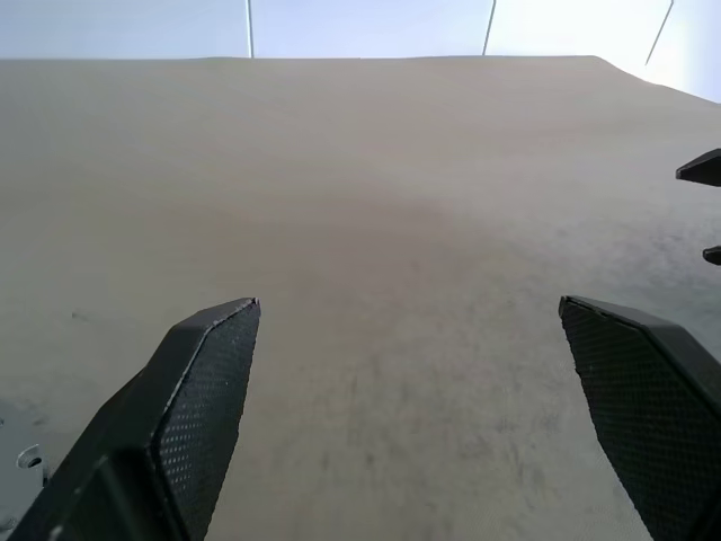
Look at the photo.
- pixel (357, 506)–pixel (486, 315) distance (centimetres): 12.5
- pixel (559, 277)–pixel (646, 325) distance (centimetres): 20.8
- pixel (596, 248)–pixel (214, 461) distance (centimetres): 29.4
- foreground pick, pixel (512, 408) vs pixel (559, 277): pixel (512, 408)
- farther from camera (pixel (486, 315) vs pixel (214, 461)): pixel (486, 315)
